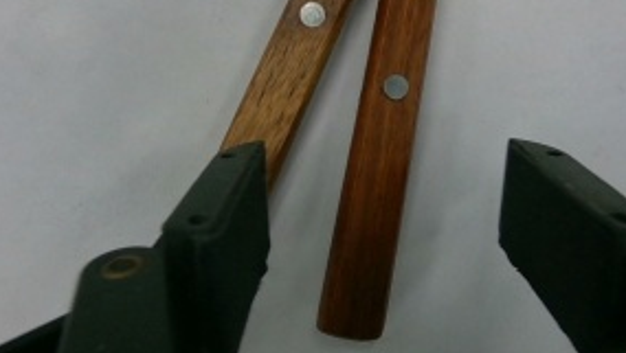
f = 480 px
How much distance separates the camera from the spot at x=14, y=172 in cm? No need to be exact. 13 cm.
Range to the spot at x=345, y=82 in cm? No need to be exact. 12 cm.
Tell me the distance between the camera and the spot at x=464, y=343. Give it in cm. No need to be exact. 12 cm.
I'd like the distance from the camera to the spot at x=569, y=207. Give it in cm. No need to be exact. 7 cm.
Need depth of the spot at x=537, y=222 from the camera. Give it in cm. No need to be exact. 8 cm.
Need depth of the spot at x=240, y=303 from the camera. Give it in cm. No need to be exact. 8 cm.
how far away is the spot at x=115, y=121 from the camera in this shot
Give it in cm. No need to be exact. 13 cm.
